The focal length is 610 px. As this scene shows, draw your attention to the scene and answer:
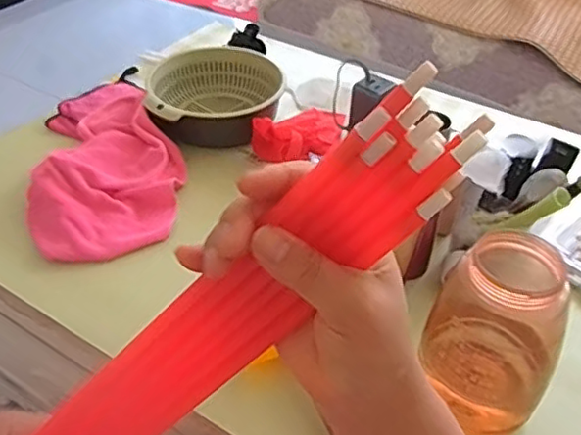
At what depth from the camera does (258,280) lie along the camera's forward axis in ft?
0.996

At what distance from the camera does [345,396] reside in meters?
0.298

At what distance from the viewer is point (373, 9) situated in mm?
1589

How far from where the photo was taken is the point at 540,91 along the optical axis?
1.417m

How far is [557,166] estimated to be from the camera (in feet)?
2.425

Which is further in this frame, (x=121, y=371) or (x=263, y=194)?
(x=121, y=371)

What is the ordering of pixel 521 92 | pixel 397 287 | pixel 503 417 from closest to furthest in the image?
pixel 397 287
pixel 503 417
pixel 521 92

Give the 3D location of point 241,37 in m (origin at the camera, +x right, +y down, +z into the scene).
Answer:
(-0.096, -0.351, 1.184)

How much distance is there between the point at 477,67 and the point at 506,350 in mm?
1057

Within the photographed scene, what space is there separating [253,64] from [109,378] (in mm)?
841

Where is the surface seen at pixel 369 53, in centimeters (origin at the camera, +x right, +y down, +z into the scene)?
(21.3, -44.0, 162.5)

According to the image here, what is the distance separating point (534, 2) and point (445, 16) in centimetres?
26.8

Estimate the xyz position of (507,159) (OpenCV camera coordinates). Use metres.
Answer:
(0.264, -0.071, 0.738)

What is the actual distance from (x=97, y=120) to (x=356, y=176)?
2.650 ft

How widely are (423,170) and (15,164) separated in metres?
0.826

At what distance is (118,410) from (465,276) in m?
0.318

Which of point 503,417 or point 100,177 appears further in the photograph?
point 100,177

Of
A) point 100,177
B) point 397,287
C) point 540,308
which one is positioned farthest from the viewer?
point 100,177

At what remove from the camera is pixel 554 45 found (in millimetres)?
1402

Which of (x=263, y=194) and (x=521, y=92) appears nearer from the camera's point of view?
(x=263, y=194)

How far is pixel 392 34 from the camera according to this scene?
5.161 ft

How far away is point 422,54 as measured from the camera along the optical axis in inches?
58.72

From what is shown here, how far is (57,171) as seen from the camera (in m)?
0.836
